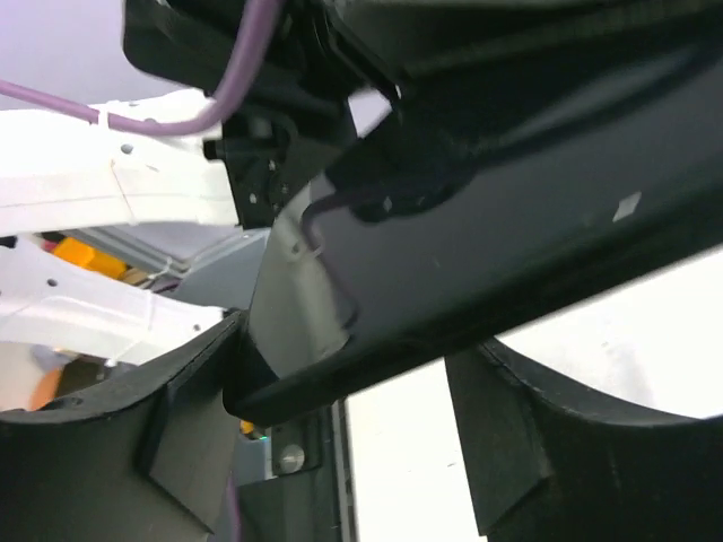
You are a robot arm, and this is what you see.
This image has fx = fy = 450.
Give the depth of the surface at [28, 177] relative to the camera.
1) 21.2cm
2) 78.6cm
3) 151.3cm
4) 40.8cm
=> 1
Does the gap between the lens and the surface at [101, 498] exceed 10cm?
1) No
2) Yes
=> 1
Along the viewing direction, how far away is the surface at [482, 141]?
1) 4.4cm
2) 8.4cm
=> 2
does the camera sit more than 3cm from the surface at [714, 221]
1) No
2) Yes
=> 2
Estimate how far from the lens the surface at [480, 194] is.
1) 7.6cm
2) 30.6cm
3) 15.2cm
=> 1
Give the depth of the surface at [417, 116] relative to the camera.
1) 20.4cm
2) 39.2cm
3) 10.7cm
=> 3
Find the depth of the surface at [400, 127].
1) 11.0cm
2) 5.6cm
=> 1
